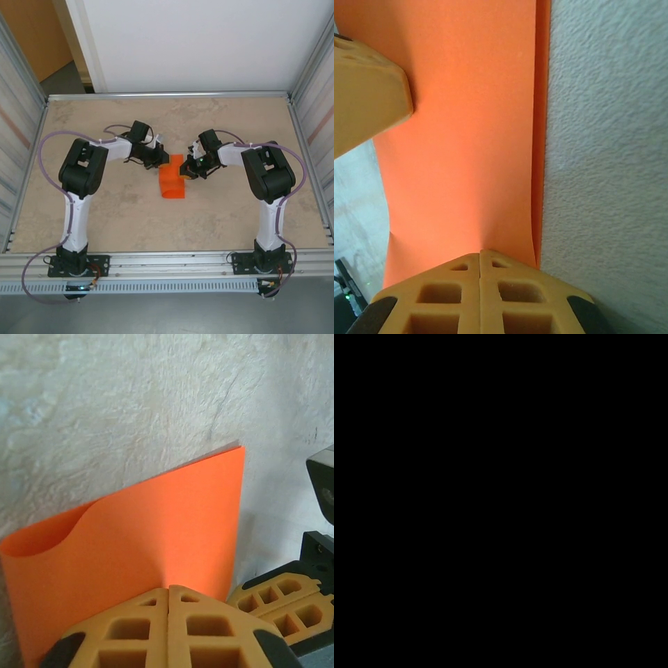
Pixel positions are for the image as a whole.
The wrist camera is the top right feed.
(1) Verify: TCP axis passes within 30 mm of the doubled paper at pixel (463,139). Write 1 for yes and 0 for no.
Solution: 0
